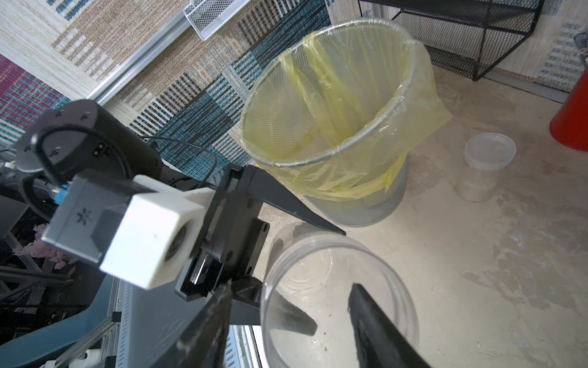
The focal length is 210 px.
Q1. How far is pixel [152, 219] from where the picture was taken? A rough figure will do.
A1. 8 cm.

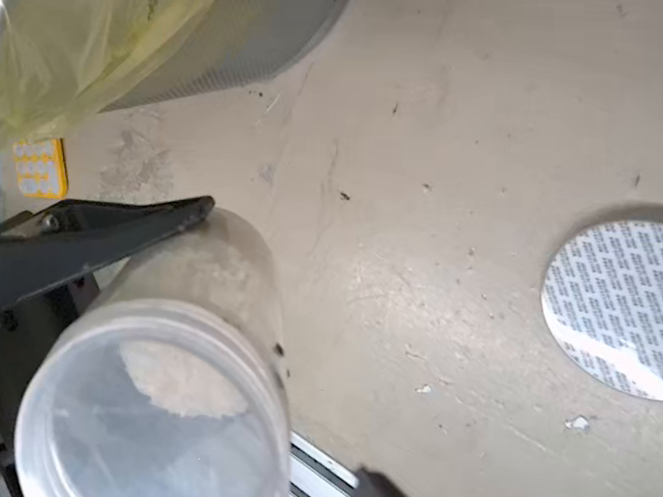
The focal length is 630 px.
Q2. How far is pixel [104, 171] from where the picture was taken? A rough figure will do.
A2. 58 cm.

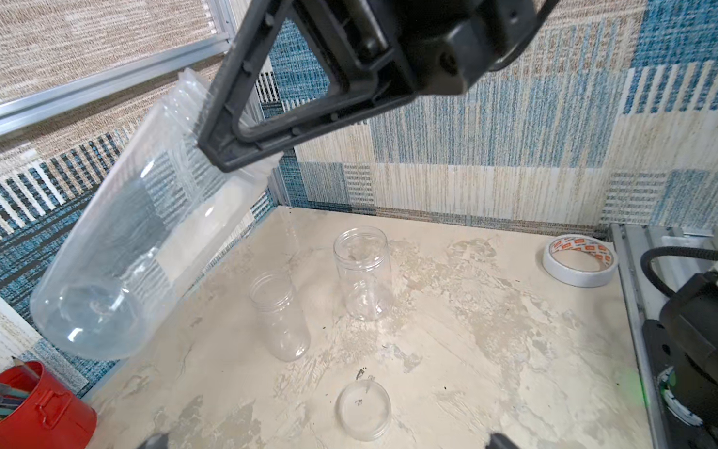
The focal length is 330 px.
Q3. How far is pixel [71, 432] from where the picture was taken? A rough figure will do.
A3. 40 cm.

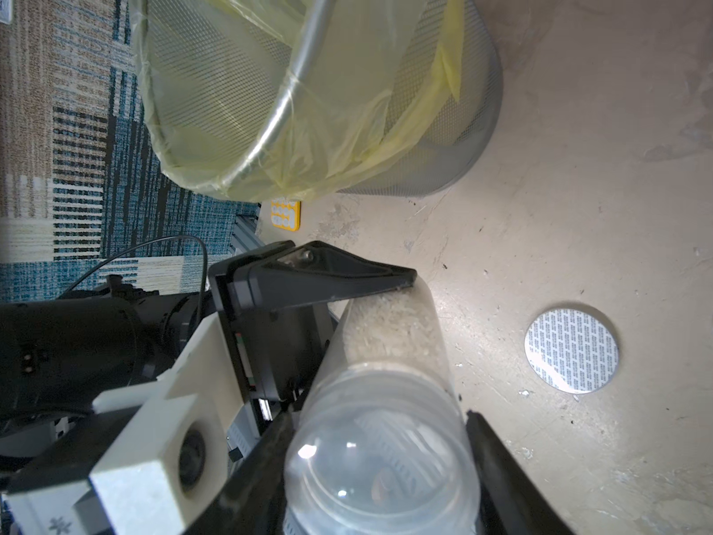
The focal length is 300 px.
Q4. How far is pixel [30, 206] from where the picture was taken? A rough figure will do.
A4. 51 cm.

